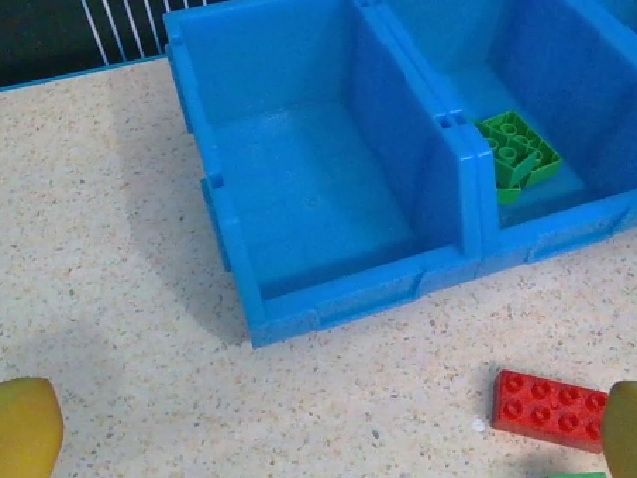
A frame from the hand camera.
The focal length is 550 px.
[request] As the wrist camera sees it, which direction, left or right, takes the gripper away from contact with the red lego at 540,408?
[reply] Left.
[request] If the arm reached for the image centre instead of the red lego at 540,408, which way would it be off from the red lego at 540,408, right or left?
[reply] Left.
